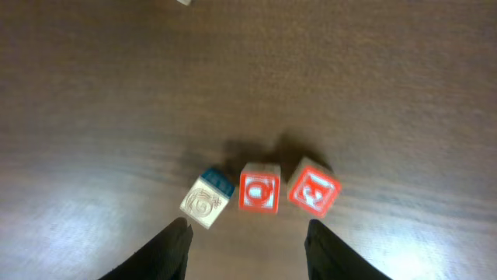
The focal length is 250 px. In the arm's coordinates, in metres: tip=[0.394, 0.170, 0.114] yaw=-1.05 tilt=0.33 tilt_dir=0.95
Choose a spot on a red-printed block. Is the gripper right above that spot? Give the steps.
Red-printed block: pixel (259, 178)
Going straight down, the gripper lands at: (265, 169)
Gap right in the picture ≈ -0.004 m
Gap up in the picture ≈ -0.006 m
Picture right, in the arm's axes = (cos(yaw), sin(yaw)) = (cos(-1.05), sin(-1.05)) = (0.498, -0.867)
Picture up, in the arm's axes = (-sin(yaw), cos(yaw)) = (0.867, 0.498)
Move = gap right * picture right + gap up * picture up = -0.004 * (0.498, -0.867) + (-0.006) * (0.867, 0.498) = (-0.007, 0.000) m
Goal = tip + move = (0.394, 0.170) + (-0.007, 0.000) = (0.387, 0.170) m
Distance to move = sqrt((-0.007)^2 + 0.000^2) = 0.007 m
Lined up (within 0.02 m)? 0.007 < 0.02, so yes
